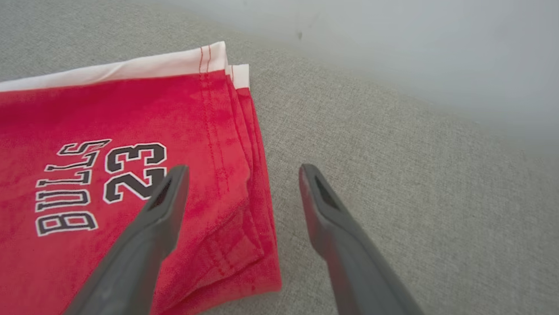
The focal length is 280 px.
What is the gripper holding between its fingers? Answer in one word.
Nothing
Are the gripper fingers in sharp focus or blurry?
Somewhat blurry
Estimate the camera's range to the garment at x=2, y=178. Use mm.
The camera is 125 millimetres from the garment at x=2, y=178.
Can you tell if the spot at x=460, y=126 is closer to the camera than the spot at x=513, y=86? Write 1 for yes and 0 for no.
1
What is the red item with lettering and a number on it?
It is a folded red piece of fabric that looks like a sports jersey or similar garment.
